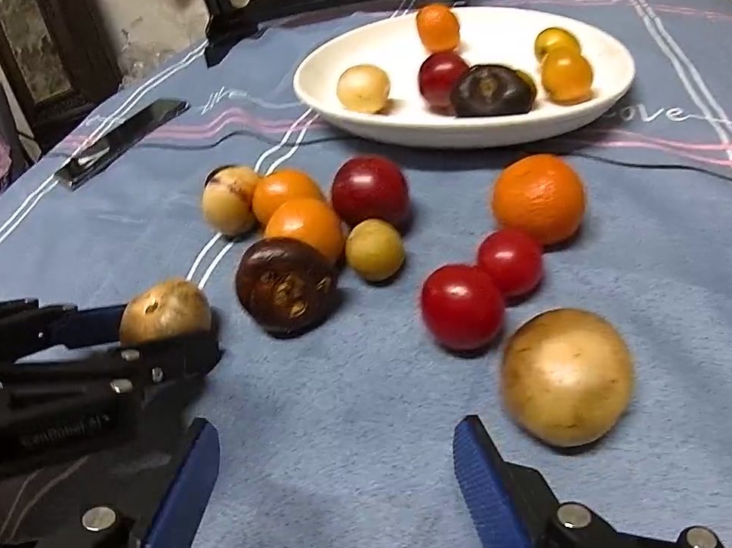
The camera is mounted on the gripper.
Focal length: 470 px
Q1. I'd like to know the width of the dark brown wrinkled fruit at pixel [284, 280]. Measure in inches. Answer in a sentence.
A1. That'd be about 1.7 inches.

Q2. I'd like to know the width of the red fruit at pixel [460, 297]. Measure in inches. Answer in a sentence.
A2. That'd be about 1.2 inches.

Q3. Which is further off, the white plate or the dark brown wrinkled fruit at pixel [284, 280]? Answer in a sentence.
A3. The white plate sits farther back.

